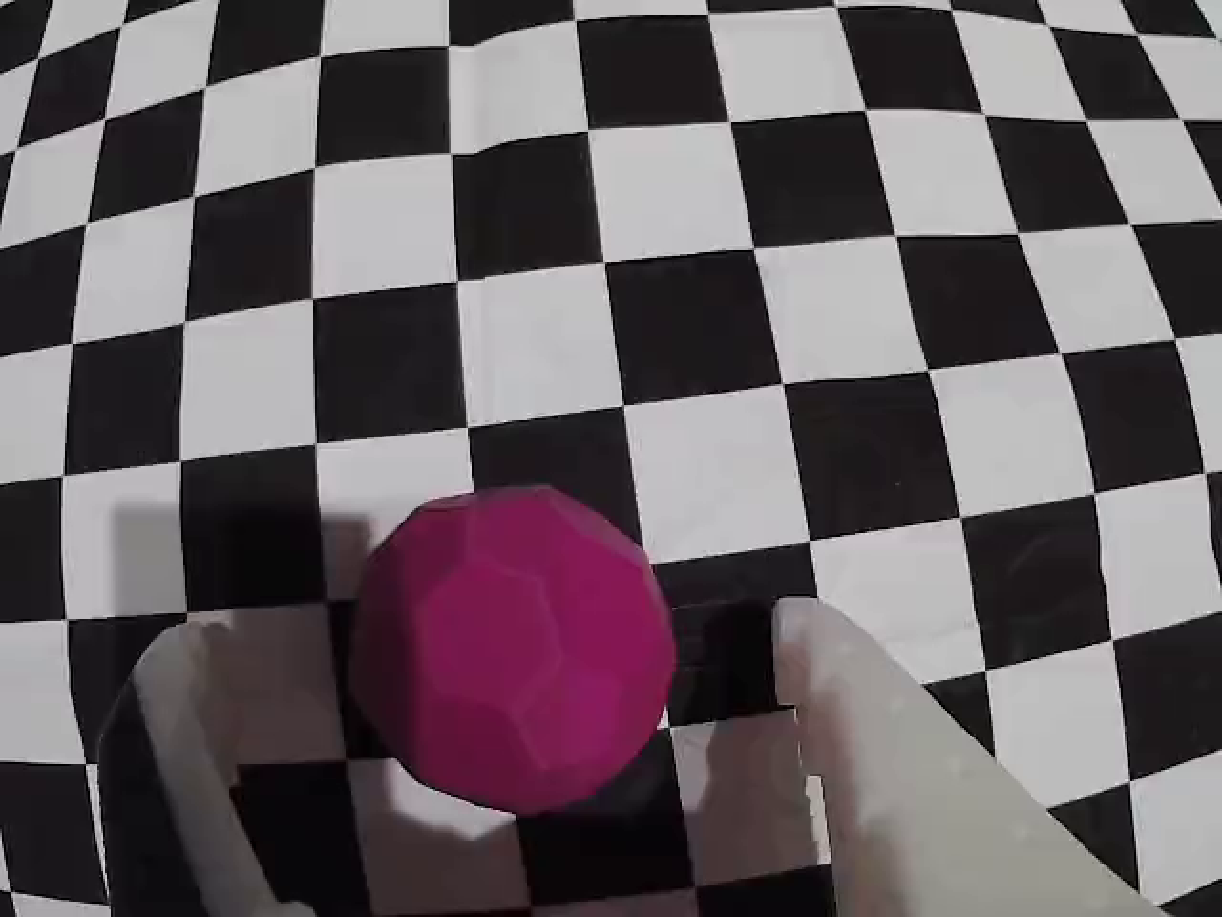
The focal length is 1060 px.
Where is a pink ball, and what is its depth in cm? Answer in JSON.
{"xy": [516, 644], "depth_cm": 9.0}
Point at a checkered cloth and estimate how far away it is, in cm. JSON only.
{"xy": [837, 291], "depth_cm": 13.6}
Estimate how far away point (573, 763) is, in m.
0.092
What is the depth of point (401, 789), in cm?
11.5
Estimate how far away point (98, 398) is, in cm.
12.4
